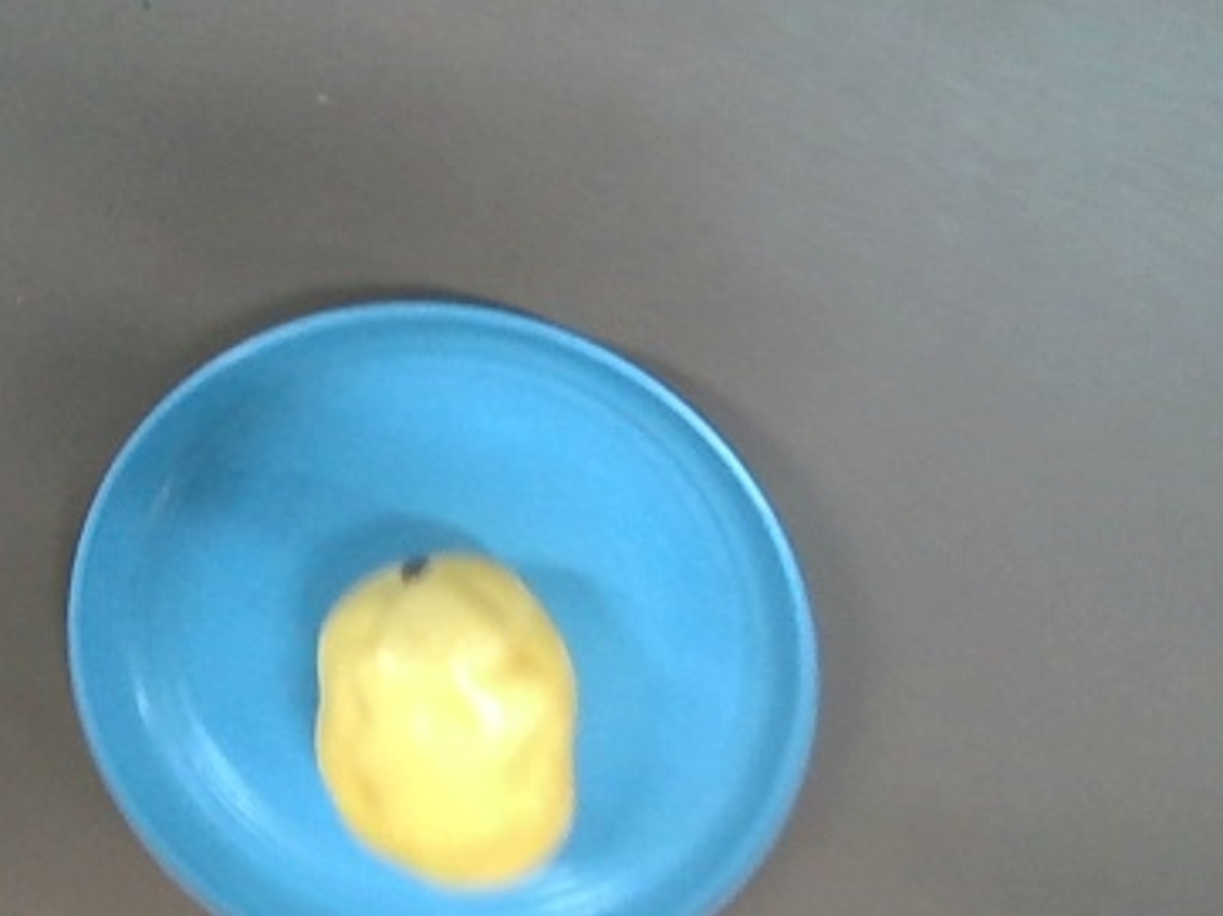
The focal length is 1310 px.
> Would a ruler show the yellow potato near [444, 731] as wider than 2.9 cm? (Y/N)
Y
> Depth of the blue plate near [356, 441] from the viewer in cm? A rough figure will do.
34 cm
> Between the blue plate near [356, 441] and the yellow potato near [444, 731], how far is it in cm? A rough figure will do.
8 cm
